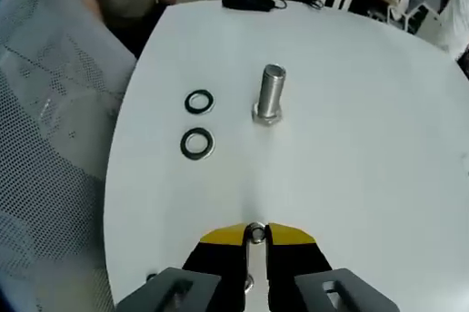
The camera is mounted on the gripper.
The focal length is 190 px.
> Can I get the width of the small washer at pixel (196, 112)?
3.5 cm or so.
> Report the depth value at the small washer at pixel (196, 112).
Around 20.9 cm.
